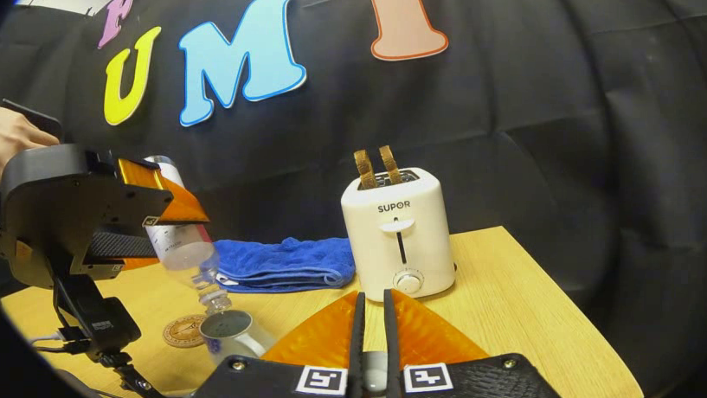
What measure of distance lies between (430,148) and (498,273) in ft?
0.953

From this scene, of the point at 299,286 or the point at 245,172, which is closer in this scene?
the point at 299,286

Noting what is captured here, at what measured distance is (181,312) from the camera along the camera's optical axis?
348mm

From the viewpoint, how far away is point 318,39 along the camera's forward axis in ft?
1.533

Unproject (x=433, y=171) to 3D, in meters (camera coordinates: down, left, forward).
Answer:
(-0.058, -0.152, 0.509)

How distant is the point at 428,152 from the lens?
502 millimetres

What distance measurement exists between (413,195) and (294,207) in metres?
0.342

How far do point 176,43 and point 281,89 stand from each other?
1.390 feet

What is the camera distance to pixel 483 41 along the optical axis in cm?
41.3

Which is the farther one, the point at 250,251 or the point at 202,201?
the point at 202,201

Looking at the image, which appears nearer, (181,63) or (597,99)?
(597,99)

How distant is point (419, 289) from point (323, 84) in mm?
440

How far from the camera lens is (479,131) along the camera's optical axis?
469mm

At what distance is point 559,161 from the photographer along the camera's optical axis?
0.410 metres

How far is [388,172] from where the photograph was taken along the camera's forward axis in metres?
0.374

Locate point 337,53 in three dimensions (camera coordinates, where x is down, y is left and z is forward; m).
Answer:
(-0.323, 0.035, 0.470)

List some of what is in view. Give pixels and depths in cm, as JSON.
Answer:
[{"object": "toaster", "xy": [401, 244], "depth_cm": 30.2}]

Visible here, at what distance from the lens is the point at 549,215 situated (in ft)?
1.452
